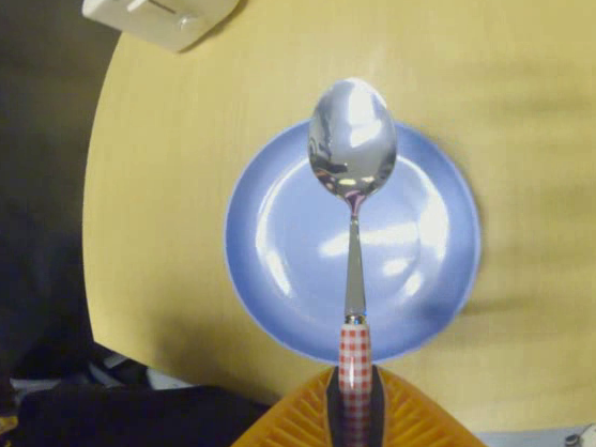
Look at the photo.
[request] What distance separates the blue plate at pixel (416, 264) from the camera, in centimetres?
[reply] about 24.6 cm
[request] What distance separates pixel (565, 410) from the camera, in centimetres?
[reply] about 18.6 cm
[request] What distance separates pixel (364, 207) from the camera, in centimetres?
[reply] about 26.7 cm
